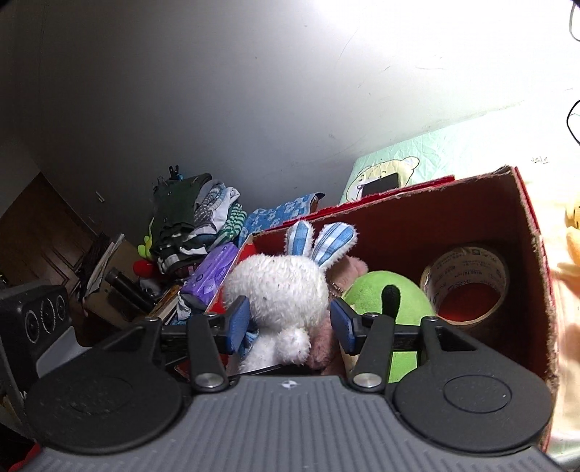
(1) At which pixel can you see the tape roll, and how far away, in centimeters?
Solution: <464, 280>, 23.9 centimetres
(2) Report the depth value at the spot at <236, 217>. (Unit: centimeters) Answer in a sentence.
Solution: The picture puts the spot at <236, 217> at a depth of 76.2 centimetres.
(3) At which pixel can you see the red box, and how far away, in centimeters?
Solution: <471, 214>, 18.7 centimetres
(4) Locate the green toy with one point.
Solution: <410, 294>
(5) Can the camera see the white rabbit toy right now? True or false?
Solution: true
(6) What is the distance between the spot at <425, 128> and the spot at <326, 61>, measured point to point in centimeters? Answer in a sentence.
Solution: In the real scene, the spot at <425, 128> and the spot at <326, 61> are separated by 25.6 centimetres, point to point.
